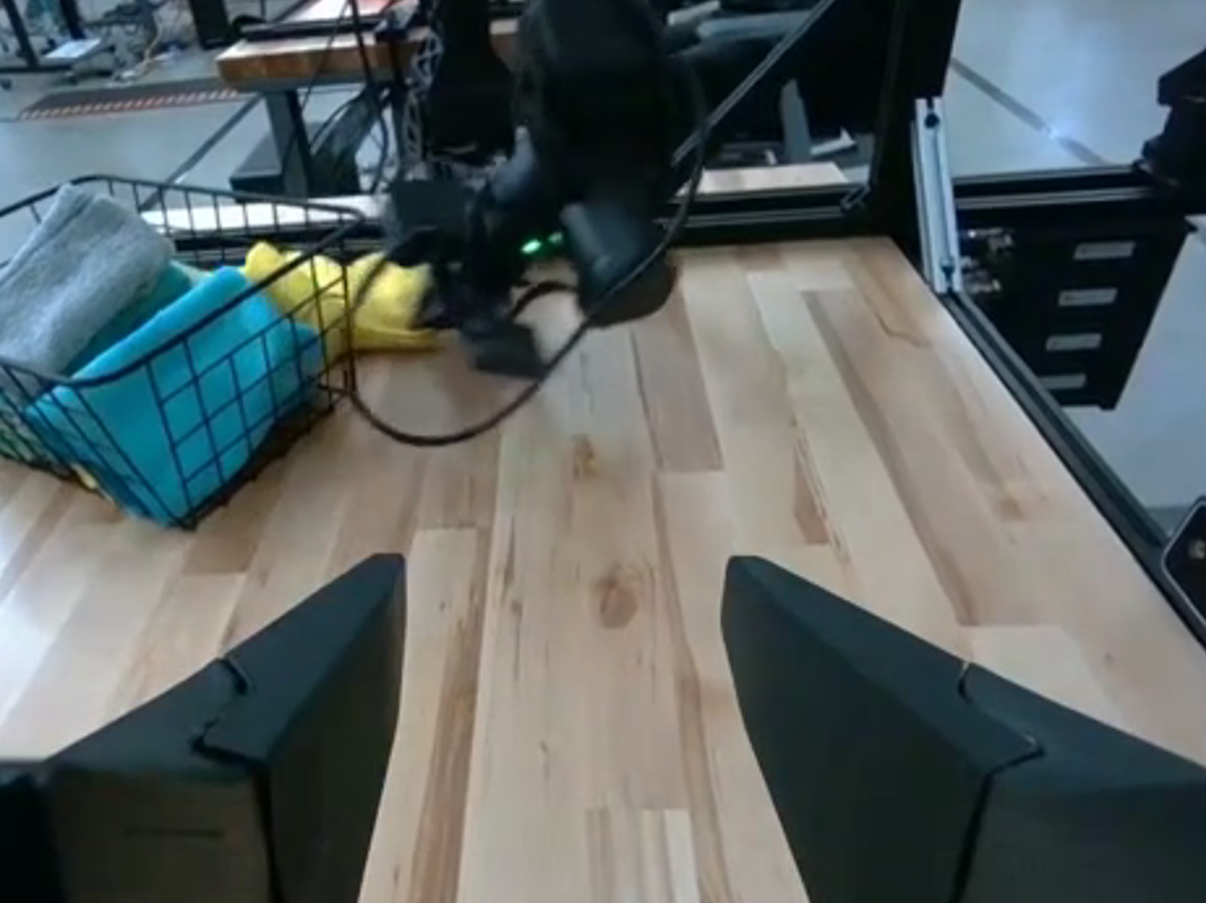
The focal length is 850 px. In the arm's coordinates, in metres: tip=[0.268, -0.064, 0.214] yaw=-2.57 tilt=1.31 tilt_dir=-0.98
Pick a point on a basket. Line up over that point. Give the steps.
Basket: pixel (118, 405)
Spot straight below the gripper: below the picture
Error right in the picture ≈ -0.231 m
Error up in the picture ≈ 0.307 m
Picture right, in the arm's axes = (cos(yaw), sin(yaw)) = (cos(-2.57), sin(-2.57)) = (-0.841, -0.541)
Picture up, in the arm's axes = (-sin(yaw), cos(yaw)) = (0.541, -0.841)
Move = error right * picture right + error up * picture up = -0.231 * (-0.841, -0.541) + 0.307 * (0.541, -0.841) = (0.360, -0.133) m
Target = tip + move = (0.268, -0.064) + (0.360, -0.133) = (0.628, -0.197) m
Distance to move = sqrt(0.360^2 + (-0.133)^2) = 0.384 m
Lined up before moving (within 0.02 m)? 0.384 >= 0.02, so no
